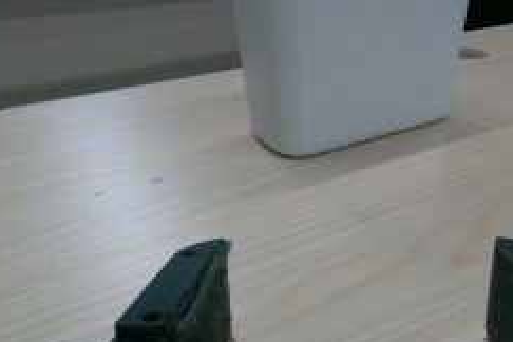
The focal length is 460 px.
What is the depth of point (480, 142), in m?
0.307
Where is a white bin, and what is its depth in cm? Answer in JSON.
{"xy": [351, 64], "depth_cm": 26.7}
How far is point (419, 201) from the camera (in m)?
0.246
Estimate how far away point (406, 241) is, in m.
0.218
